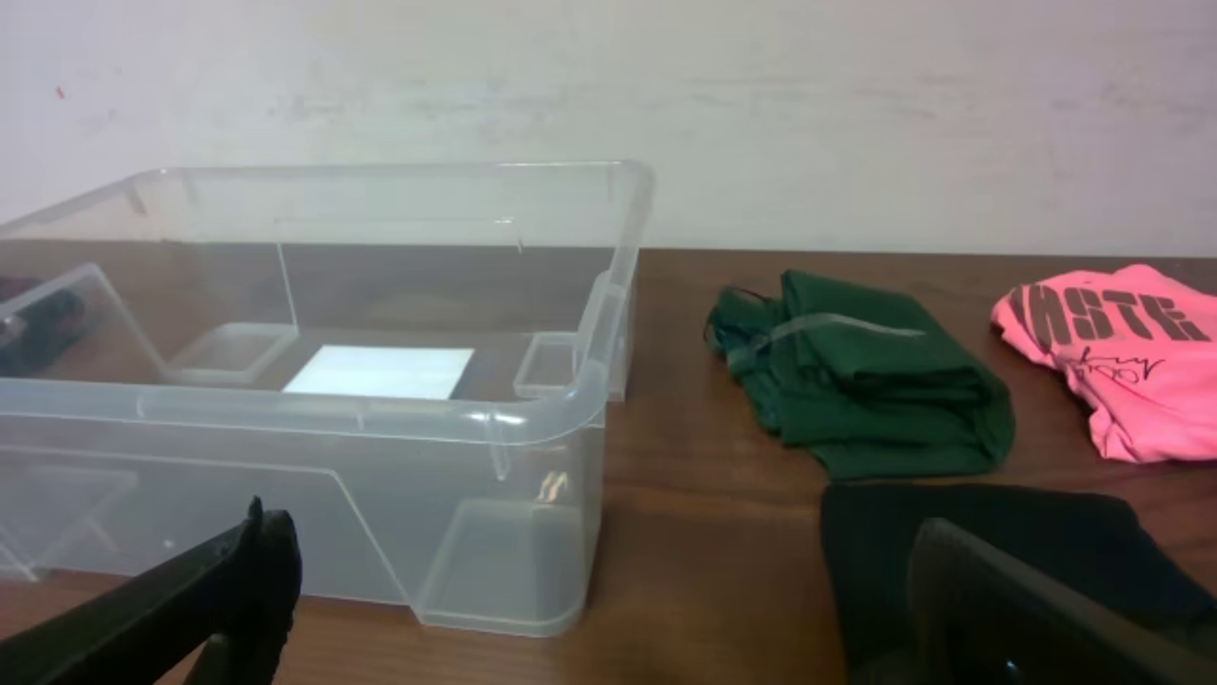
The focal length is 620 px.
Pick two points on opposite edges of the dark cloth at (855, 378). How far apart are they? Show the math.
True size ~ 15.9 cm
Edges: (771, 299), (957, 473)
Apparent size = sqrt((957 - 771)**2 + (473 - 299)**2) = 255 px
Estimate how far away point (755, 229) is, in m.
0.598
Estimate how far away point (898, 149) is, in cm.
54.0
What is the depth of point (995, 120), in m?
0.516
